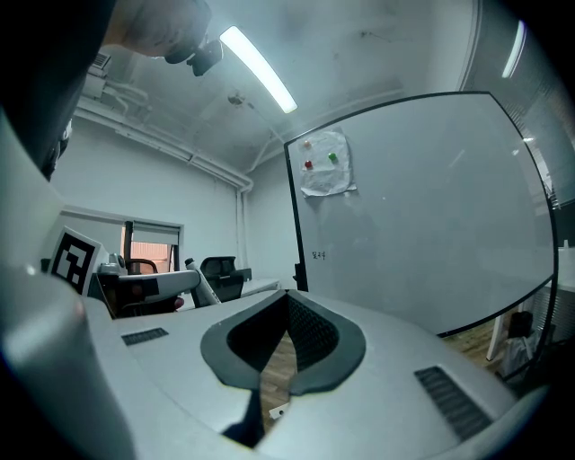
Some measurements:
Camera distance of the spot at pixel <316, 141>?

20.6 in.

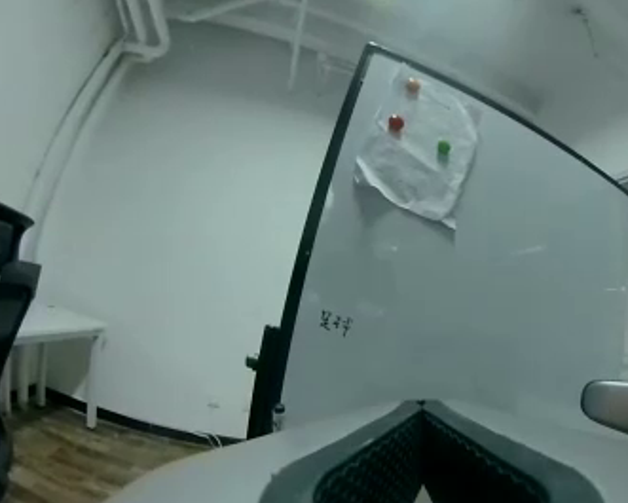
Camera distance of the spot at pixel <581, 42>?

54.6 in.

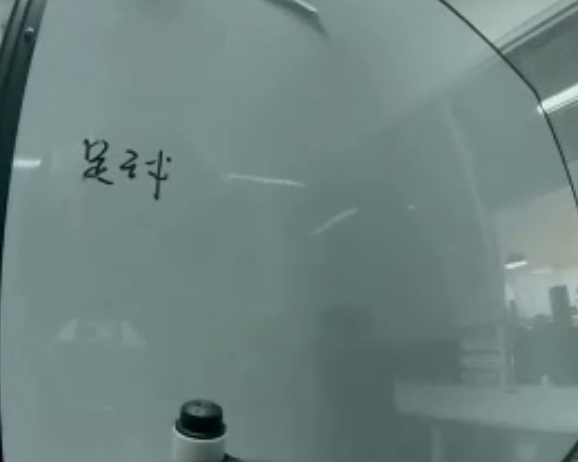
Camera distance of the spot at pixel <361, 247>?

9.6 in.

